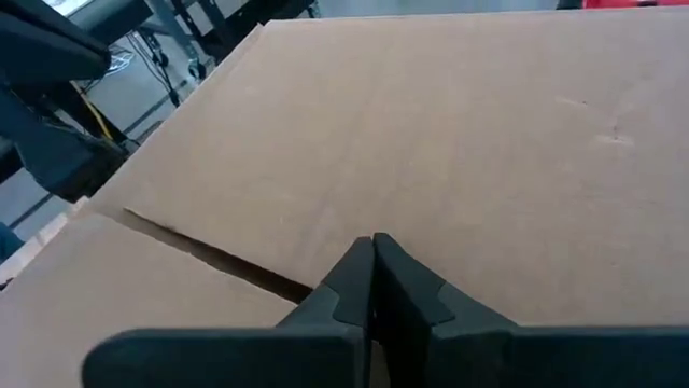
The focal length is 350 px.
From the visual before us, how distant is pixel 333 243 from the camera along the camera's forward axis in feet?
0.398

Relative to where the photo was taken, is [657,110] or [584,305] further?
[657,110]

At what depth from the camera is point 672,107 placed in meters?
0.115

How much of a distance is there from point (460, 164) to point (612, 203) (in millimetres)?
46

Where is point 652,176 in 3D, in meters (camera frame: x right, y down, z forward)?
(0.093, -0.006, 0.104)

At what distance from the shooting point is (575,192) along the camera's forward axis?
0.107m

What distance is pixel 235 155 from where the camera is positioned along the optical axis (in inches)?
6.09

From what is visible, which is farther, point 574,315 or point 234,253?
point 234,253

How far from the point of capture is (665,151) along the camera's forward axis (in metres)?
0.107

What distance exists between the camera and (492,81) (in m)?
0.145

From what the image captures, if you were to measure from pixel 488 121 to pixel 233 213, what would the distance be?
10.5cm

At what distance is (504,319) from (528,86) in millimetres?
110

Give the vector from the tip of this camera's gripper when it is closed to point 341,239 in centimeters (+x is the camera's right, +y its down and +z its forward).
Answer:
(-1.1, -0.3, 1.2)

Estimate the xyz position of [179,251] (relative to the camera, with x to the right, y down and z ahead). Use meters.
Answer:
(-0.065, 0.022, 0.138)

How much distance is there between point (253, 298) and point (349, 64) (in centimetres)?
11.8

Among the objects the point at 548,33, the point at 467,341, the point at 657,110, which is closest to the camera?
the point at 467,341

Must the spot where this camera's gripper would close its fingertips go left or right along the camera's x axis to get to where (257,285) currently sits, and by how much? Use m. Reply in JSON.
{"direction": "left", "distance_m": 0.040}

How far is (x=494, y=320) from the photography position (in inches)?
2.35

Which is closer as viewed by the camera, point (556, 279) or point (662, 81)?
point (556, 279)

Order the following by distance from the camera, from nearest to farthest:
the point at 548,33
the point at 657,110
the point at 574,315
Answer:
the point at 574,315, the point at 657,110, the point at 548,33

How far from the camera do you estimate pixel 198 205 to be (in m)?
0.145

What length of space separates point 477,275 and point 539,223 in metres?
0.026

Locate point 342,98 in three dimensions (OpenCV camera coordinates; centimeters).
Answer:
(0.0, -4.4, 16.0)

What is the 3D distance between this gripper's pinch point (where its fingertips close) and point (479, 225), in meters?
0.034

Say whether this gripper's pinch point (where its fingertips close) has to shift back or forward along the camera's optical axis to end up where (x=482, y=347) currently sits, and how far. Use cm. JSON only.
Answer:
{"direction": "back", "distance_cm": 6.8}

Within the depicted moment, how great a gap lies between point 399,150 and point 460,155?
0.022 m

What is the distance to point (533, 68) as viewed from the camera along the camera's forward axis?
0.143m
